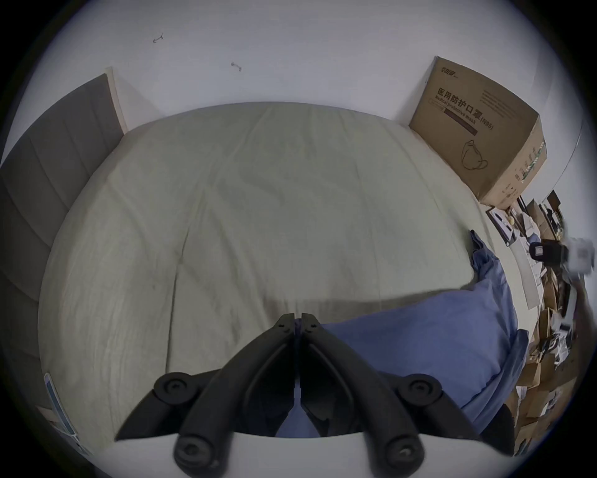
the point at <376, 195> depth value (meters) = 0.312
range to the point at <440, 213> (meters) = 0.323
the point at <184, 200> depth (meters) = 0.253
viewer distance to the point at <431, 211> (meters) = 0.319
